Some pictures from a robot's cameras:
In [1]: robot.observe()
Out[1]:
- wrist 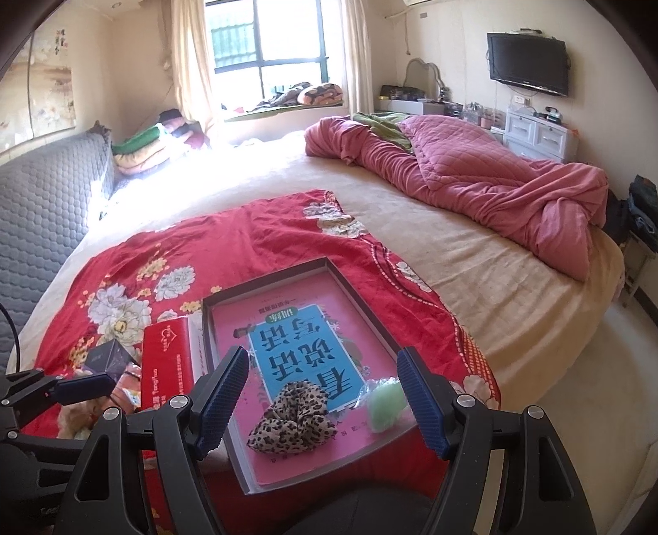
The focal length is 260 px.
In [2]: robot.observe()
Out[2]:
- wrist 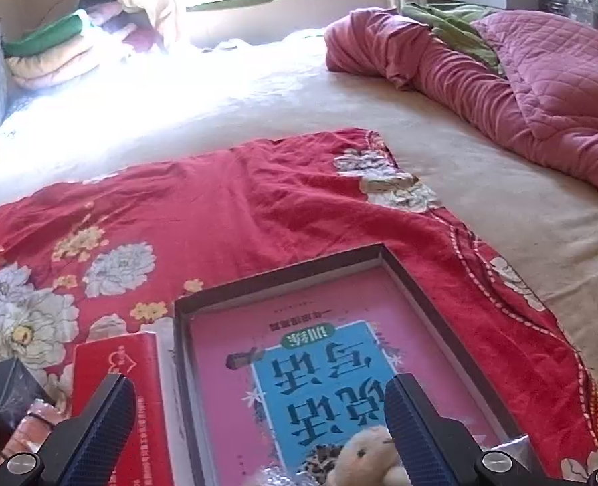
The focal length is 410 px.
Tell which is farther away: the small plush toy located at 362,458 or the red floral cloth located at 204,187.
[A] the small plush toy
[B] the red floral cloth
B

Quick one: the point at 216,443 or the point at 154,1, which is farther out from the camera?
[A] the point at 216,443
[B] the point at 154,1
B

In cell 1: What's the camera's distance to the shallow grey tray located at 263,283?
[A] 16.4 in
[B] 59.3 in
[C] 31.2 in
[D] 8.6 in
A

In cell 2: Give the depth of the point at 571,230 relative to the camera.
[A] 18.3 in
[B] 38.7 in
A

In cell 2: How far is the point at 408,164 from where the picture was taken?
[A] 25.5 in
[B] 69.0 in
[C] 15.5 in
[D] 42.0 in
A

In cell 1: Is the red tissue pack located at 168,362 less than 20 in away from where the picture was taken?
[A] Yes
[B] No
A

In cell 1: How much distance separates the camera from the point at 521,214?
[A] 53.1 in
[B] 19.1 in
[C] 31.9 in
B

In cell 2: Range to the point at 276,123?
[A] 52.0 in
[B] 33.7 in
B

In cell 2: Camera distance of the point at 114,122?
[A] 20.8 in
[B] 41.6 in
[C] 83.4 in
B

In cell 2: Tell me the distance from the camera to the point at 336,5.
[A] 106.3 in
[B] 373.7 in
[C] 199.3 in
A

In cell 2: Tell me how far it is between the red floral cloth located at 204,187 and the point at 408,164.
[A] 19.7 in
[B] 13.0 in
B

